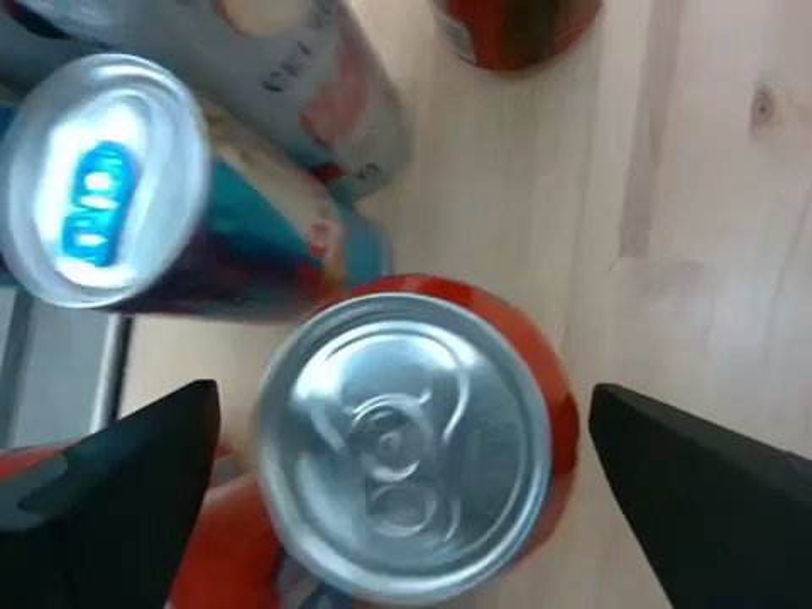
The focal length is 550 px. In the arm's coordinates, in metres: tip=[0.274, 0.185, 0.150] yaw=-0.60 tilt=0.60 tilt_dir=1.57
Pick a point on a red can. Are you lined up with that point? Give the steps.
Red can: at (401, 444)
Going straight down, the gripper lands at: (407, 405)
Error right in the image ≈ 0.003 m
Error up in the image ≈ -0.006 m
Image right, in the arm's axes = (cos(yaw), sin(yaw)) = (cos(-0.60), sin(-0.60)) = (0.825, -0.565)
Image up, in the arm's axes = (-sin(yaw), cos(yaw)) = (0.565, 0.825)
Move = error right × image right + error up × image up = 0.003 × (0.825, -0.565) + (-0.006) × (0.565, 0.825) = (-0.001, -0.007) m
Goal = tip + move = (0.274, 0.185) + (-0.001, -0.007) = (0.273, 0.178) m
Length of the move = √((-0.001)² + (-0.007)²) = 0.007 m
Lined up (within 0.02 m)? 0.007 < 0.02, so yes
